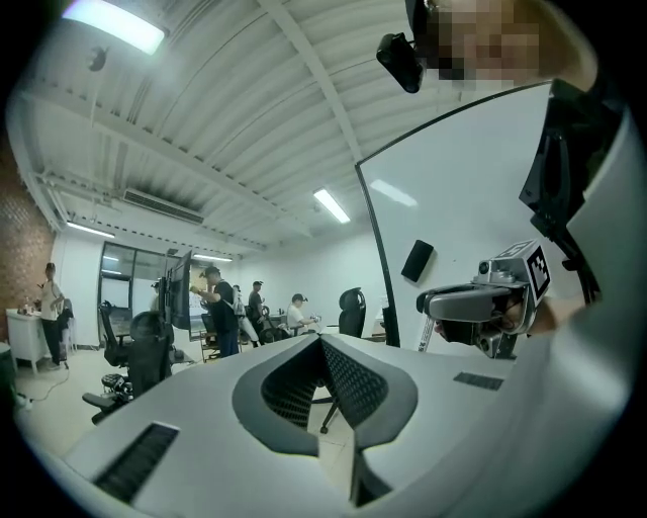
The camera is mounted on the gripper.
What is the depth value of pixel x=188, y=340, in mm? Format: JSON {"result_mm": 3033}
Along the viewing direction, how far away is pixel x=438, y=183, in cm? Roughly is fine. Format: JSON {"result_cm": 37}
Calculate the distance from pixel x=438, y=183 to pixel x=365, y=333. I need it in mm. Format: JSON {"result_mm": 3407}
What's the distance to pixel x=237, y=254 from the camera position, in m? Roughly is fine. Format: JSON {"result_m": 4.71}
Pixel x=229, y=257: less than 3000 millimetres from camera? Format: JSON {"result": false}
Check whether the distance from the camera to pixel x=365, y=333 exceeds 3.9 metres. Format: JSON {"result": false}
